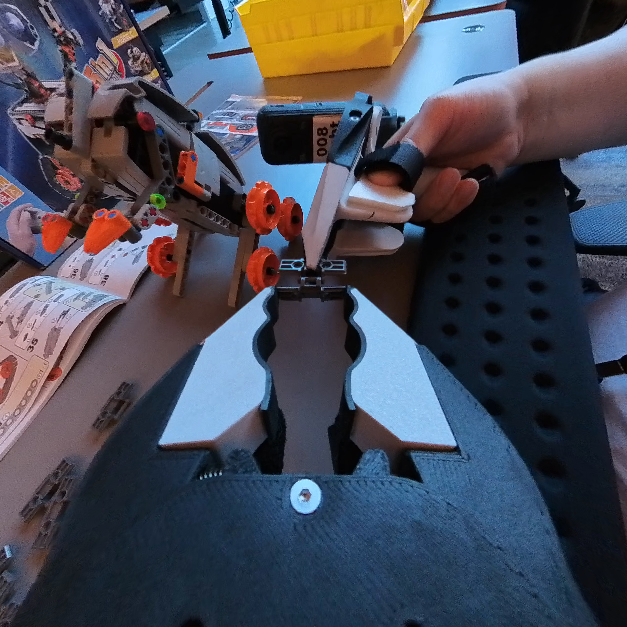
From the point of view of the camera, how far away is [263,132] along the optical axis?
0.227 m

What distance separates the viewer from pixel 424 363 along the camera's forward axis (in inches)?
3.35

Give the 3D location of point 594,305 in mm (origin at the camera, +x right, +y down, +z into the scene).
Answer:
(208, -6, 194)

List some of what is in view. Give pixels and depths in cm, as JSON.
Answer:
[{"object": "black perforated panel", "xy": [508, 305], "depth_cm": 16.7}, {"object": "yellow bin", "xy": [325, 34], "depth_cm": 43.9}, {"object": "set box", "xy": [27, 102], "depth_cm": 27.8}, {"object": "open instruction booklet", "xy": [51, 325], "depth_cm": 24.1}]

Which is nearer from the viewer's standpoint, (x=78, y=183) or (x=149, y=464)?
(x=149, y=464)

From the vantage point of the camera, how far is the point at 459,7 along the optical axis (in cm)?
53.3

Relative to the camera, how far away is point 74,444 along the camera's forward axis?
7.80 inches

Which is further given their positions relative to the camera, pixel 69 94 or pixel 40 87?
pixel 40 87

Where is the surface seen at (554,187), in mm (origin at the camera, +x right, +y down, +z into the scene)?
(194, -102, 212)

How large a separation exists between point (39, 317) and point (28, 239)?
12.4 cm

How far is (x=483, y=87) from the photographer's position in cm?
16.7

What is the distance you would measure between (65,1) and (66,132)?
0.329 meters

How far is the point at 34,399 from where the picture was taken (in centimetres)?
22.0

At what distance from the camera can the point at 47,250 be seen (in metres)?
0.157

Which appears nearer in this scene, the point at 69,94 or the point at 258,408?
the point at 258,408

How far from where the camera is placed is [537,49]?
0.730 m

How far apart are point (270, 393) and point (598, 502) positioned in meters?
0.153

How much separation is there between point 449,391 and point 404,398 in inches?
0.55
